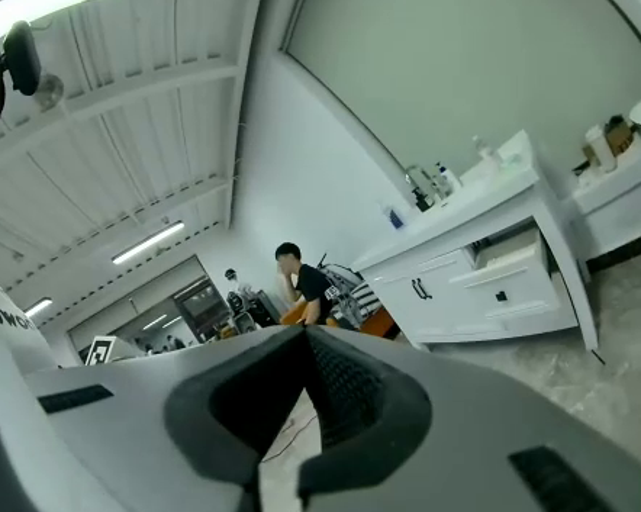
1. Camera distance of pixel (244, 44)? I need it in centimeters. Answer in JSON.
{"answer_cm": 124}
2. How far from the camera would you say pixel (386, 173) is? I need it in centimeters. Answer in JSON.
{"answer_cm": 136}
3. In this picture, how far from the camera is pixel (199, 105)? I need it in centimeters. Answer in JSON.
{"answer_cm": 174}
